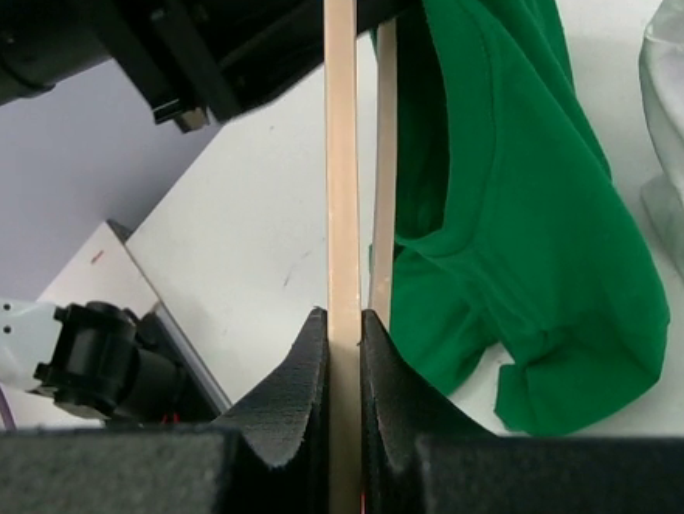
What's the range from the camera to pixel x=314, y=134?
67.5 cm

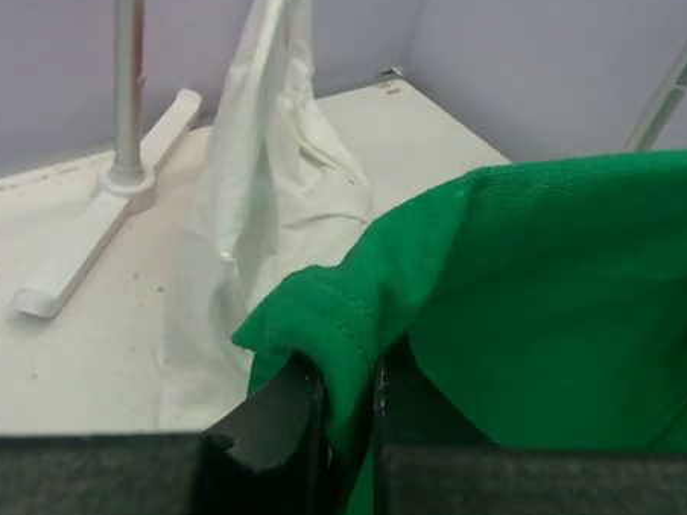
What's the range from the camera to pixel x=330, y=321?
10.6 cm

